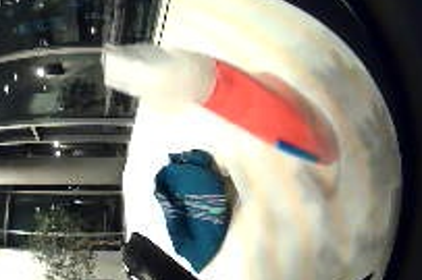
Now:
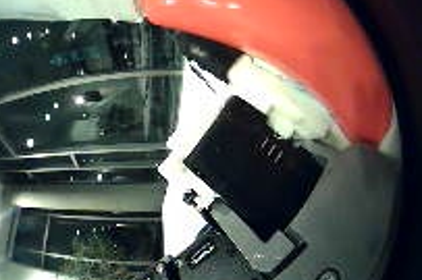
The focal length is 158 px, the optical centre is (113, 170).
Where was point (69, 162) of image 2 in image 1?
[30, 136]
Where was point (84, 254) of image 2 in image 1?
[47, 228]
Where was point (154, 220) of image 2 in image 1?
[114, 194]
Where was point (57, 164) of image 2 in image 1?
[17, 138]
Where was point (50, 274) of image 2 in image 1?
[15, 251]
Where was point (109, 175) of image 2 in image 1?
[67, 149]
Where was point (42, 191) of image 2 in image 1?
[1, 167]
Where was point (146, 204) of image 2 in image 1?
[105, 177]
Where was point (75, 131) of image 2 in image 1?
[35, 104]
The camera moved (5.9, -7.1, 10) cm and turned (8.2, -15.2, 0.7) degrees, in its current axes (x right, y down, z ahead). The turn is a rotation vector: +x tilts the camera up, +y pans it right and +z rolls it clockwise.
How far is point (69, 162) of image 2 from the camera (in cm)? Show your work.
Same point in image 1: (30, 136)
Lens distortion: too large to triangulate
Depth ≈ 315.8 cm
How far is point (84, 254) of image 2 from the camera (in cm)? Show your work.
Same point in image 1: (47, 228)
Lens distortion: too large to triangulate
Depth ≈ 229.8 cm
